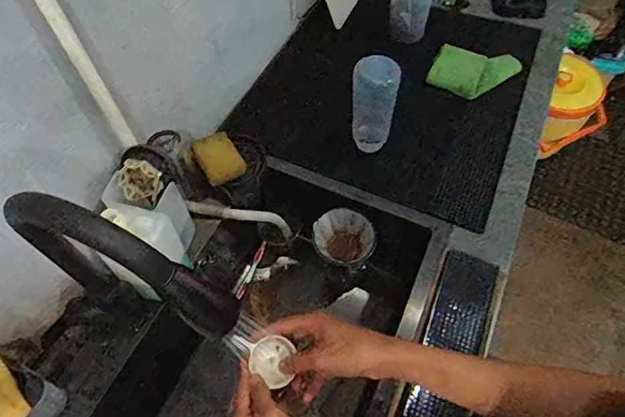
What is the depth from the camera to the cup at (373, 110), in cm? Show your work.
Edges: (378, 54), (368, 153)
True span across the view ≈ 18.7 cm
Span in the image = √((378 − 368)² + (153 − 54)²) = 100 px
Focal length ≈ 450 px
Depth = focal length × true span / span in the image = 450 × 18.7 / 100 = 84.2 cm
